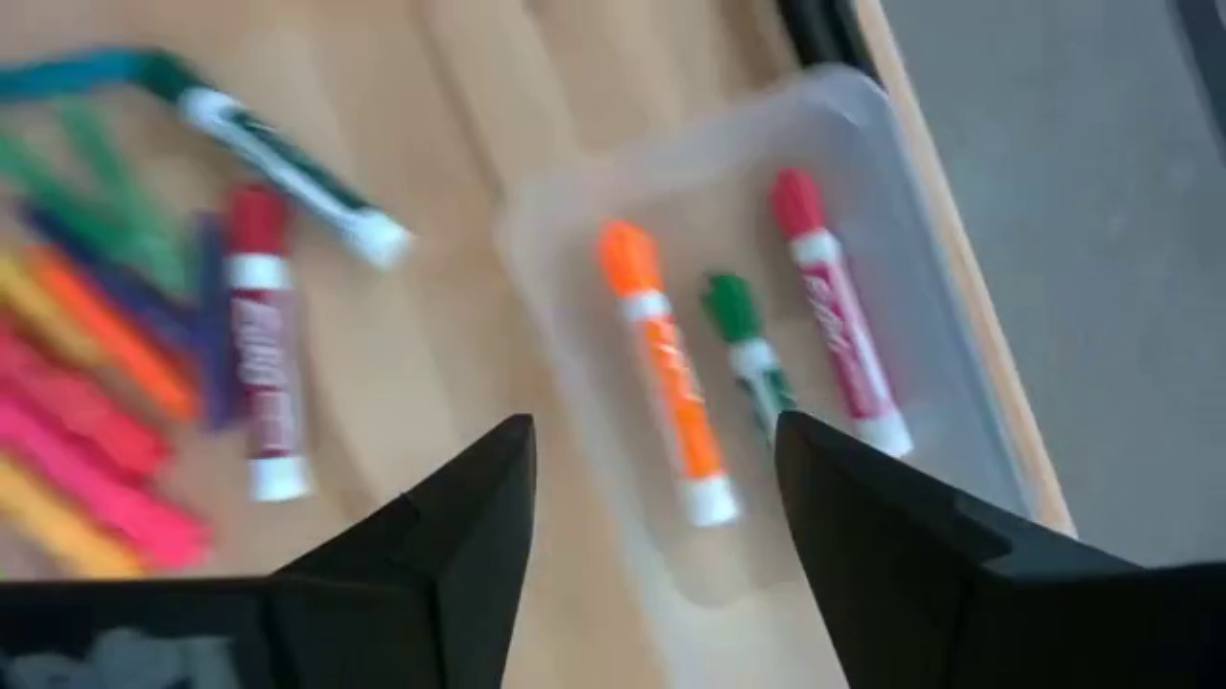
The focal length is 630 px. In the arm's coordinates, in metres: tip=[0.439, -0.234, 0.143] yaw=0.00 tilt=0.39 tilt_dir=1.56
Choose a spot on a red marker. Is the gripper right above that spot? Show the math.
Red marker: at (261, 289)
Where the gripper would land: (632, 398)
Error right in the picture ≈ -0.141 m
Error up in the picture ≈ 0.040 m
Picture right, in the arm's axes = (cos(yaw), sin(yaw)) = (cos(0.00), sin(0.00)) = (1.000, 0.000)
Picture up, in the arm's axes = (-sin(yaw), cos(yaw)) = (0.000, 1.000)
Move = error right × picture right + error up × picture up = -0.141 × (1.000, 0.000) + 0.040 × (0.000, 1.000) = (-0.141, 0.040) m
New position = tip + move = (0.439, -0.234) + (-0.141, 0.040) = (0.298, -0.194) m
Distance to move = √((-0.141)² + 0.040²) = 0.147 m
Lined up (within 0.02 m)? 0.147 ≥ 0.02, so no
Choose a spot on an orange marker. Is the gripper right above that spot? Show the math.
Orange marker: at (627, 245)
Where the gripper would land: (632, 398)
Error right in the picture ≈ -0.003 m
Error up in the picture ≈ 0.059 m
Picture right, in the arm's axes = (cos(yaw), sin(yaw)) = (cos(0.00), sin(0.00)) = (1.000, 0.000)
Picture up, in the arm's axes = (-sin(yaw), cos(yaw)) = (0.000, 1.000)
Move = error right × picture right + error up × picture up = -0.003 × (1.000, 0.000) + 0.059 × (0.000, 1.000) = (-0.003, 0.059) m
New position = tip + move = (0.439, -0.234) + (-0.003, 0.059) = (0.436, -0.175) m
Distance to move = √((-0.003)² + 0.059²) = 0.059 m
Lined up (within 0.02 m)? 0.059 ≥ 0.02, so no
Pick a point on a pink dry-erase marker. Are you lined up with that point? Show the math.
Pink dry-erase marker: at (794, 198)
Where the gripper would land: (632, 398)
Error right in the picture ≈ 0.062 m
Error up in the picture ≈ 0.078 m
Picture right, in the arm's axes = (cos(yaw), sin(yaw)) = (cos(0.00), sin(0.00)) = (1.000, 0.000)
Picture up, in the arm's axes = (-sin(yaw), cos(yaw)) = (0.000, 1.000)
Move = error right × picture right + error up × picture up = 0.062 × (1.000, 0.000) + 0.078 × (0.000, 1.000) = (0.062, 0.078) m
New position = tip + move = (0.439, -0.234) + (0.062, 0.078) = (0.501, -0.156) m
Distance to move = √(0.062² + 0.078²) = 0.100 m
Lined up (within 0.02 m)? 0.100 ≥ 0.02, so no
